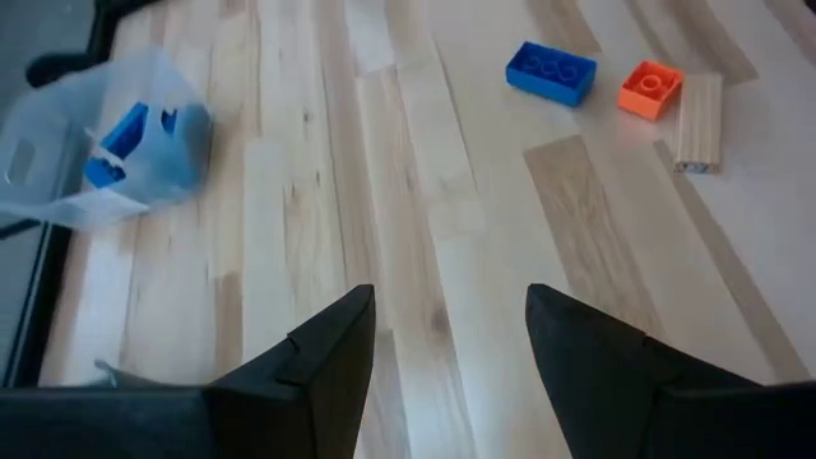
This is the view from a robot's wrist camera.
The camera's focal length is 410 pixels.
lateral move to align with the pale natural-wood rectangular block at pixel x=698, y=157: Right: 18.4 centimetres
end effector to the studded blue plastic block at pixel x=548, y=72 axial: 26.9 centimetres
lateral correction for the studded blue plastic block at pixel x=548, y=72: Right
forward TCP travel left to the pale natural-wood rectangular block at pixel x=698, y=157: 18.3 centimetres
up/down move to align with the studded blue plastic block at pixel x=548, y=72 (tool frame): Up: 6.6 centimetres
